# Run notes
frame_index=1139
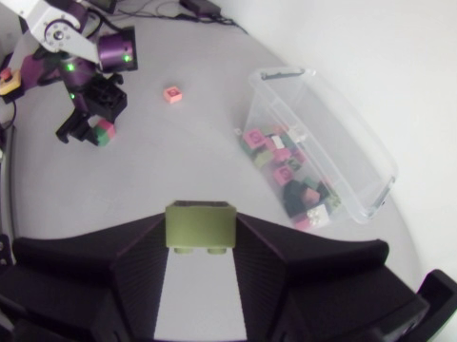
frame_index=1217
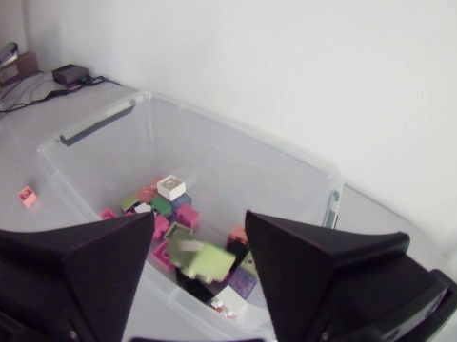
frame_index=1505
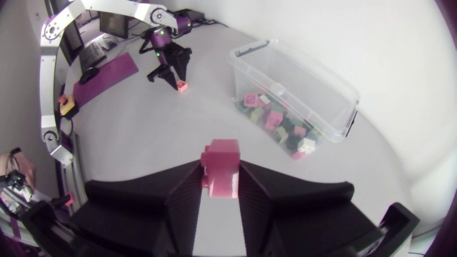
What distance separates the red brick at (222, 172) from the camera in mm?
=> 94
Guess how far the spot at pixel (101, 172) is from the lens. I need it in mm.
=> 332
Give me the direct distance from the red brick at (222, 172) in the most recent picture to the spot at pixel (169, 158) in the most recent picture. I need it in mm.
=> 311
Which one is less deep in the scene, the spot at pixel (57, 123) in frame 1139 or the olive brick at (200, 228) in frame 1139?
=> olive brick at (200, 228) in frame 1139
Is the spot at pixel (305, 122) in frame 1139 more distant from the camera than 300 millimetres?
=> Yes.
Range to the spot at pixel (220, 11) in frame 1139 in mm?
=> 825
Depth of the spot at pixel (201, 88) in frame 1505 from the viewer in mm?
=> 514
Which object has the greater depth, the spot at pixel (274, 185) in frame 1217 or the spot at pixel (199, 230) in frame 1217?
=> spot at pixel (199, 230) in frame 1217
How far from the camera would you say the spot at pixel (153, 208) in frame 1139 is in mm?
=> 346
